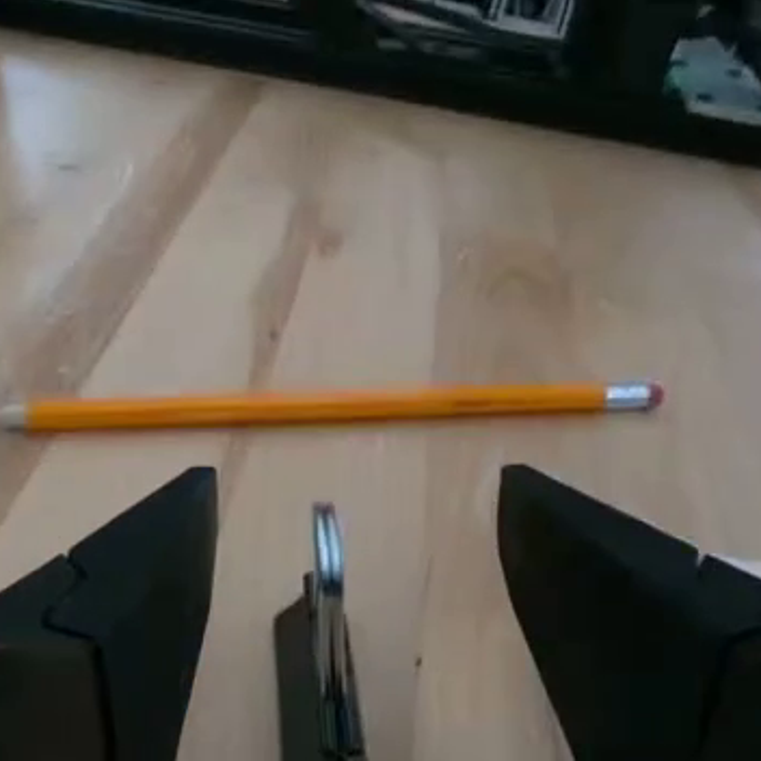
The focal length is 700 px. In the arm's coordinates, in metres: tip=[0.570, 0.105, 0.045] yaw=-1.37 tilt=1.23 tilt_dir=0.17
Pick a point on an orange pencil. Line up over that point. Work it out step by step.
Orange pencil: at (325, 407)
Going straight down, the gripper lands at: (319, 635)
Error right in the picture ≈ 0.003 m
Error up in the picture ≈ 0.066 m
Picture right, in the arm's axes = (cos(yaw), sin(yaw)) = (cos(-1.37), sin(-1.37)) = (0.199, -0.980)
Picture up, in the arm's axes = (-sin(yaw), cos(yaw)) = (0.980, 0.199)
Move = error right · picture right + error up · picture up = 0.003 · (0.199, -0.980) + 0.066 · (0.980, 0.199) = (0.065, 0.010) m
Goal = tip + move = (0.570, 0.105) + (0.065, 0.010) = (0.635, 0.115) m
Distance to move = √(0.065² + 0.010²) = 0.066 m
Lined up to begin with (within 0.02 m)? 0.066 ≥ 0.02, so no
